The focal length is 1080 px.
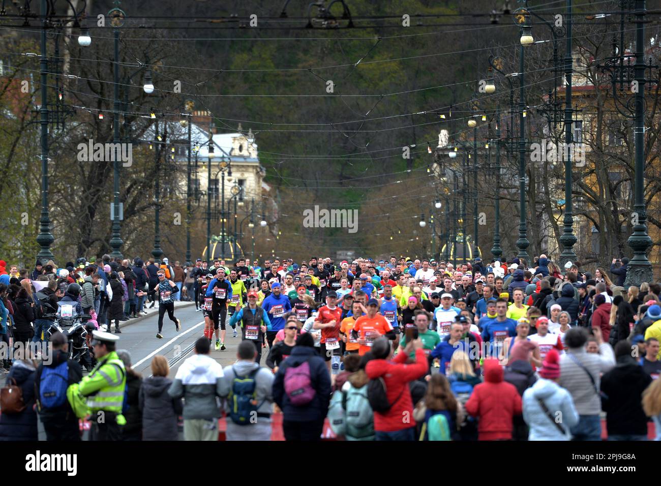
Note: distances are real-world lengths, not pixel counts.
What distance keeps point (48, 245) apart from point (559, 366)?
70.2 feet

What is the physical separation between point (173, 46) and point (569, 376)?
4525cm

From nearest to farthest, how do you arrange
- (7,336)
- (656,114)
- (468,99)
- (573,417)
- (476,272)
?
(573,417), (7,336), (476,272), (656,114), (468,99)

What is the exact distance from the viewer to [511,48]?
185ft

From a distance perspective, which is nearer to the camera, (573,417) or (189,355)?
(573,417)

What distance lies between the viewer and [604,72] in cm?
2772

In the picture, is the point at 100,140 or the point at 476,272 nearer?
the point at 476,272

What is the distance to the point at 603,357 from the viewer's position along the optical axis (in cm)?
1136

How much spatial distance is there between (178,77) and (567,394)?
43.1 m

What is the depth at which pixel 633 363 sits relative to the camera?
10.7 metres

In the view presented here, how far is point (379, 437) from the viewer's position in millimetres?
10602

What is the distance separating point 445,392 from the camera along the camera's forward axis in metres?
10.1

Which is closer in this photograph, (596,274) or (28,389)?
(28,389)

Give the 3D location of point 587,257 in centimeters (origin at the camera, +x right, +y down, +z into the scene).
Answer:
(1040, 61, 4378)

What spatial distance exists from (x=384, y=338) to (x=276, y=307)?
949cm

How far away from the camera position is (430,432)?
10156 millimetres

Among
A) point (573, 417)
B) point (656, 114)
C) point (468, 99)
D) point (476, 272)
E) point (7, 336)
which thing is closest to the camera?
point (573, 417)

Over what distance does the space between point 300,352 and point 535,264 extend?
2350cm

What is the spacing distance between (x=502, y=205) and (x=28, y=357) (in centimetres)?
4675

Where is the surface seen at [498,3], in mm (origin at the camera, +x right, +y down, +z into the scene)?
(9216, -13120, 59250)

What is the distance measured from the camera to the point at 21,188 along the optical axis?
41.3 metres

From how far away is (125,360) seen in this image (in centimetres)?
1134

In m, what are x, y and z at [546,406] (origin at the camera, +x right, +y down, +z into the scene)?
(2.01, 1.53, 10.05)
